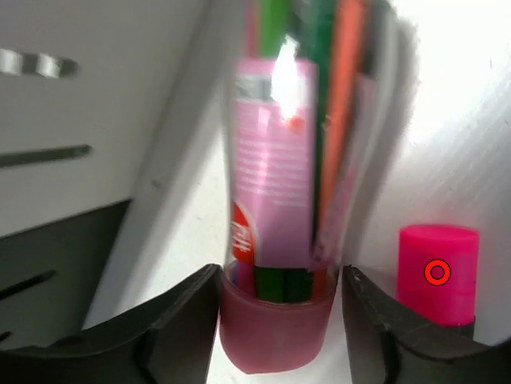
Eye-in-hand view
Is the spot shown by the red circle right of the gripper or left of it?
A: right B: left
A

